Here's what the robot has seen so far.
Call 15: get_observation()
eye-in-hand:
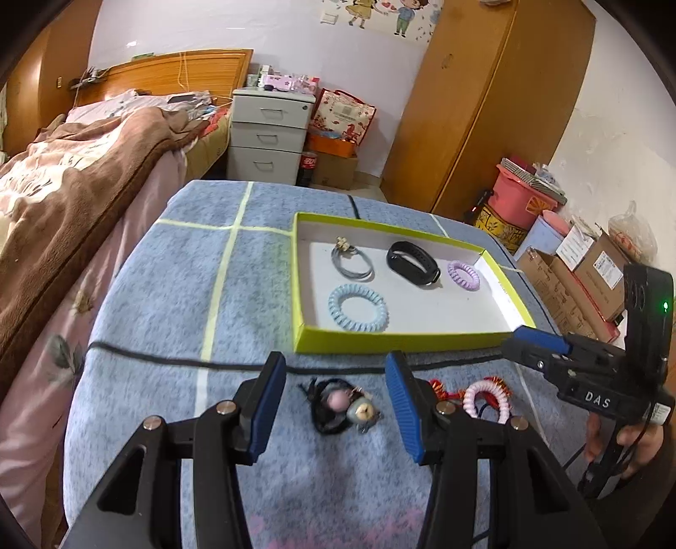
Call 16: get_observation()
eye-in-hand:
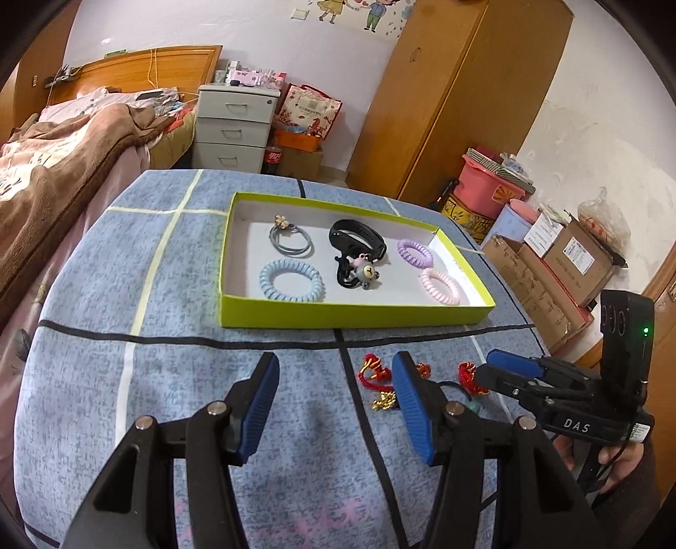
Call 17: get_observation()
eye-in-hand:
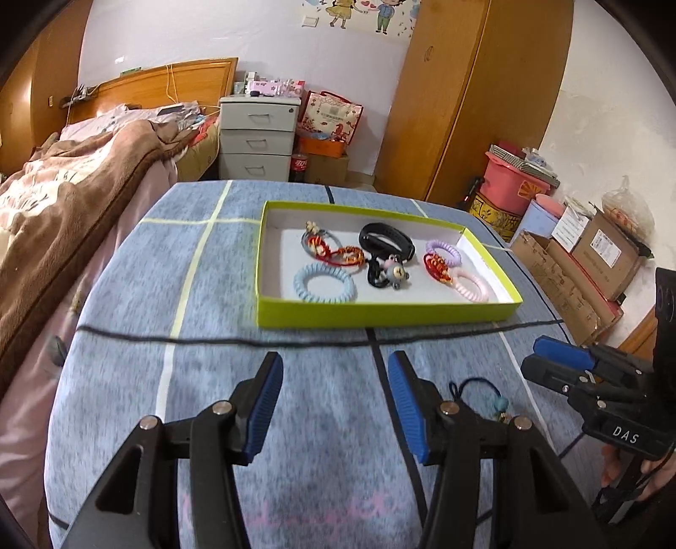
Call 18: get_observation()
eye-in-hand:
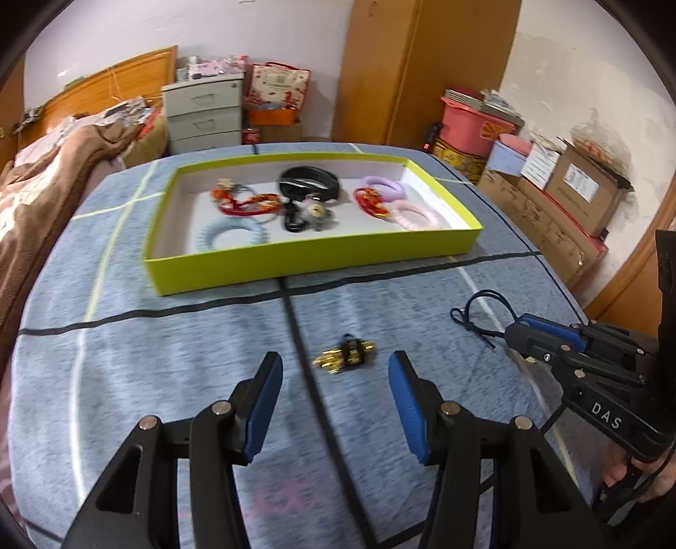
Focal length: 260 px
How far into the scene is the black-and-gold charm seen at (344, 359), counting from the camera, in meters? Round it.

0.14 m

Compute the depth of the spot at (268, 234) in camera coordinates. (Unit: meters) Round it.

0.20 m

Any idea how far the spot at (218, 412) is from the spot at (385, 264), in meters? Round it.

0.17 m

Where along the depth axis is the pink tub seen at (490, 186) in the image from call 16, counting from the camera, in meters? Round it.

0.89 m

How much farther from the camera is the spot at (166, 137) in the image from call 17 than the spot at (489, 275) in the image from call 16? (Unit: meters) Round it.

0.44 m

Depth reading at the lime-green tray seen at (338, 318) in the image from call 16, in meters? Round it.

0.19 m

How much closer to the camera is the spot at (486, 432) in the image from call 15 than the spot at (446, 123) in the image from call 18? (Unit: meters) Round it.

0.80 m

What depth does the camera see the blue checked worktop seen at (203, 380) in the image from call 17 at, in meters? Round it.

0.15 m

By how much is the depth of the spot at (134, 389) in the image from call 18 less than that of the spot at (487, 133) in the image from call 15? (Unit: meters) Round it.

0.70 m

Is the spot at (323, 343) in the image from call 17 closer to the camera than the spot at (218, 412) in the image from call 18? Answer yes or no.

No

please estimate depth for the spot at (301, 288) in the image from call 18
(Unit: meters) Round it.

0.18 m

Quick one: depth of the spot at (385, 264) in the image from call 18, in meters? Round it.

0.20 m

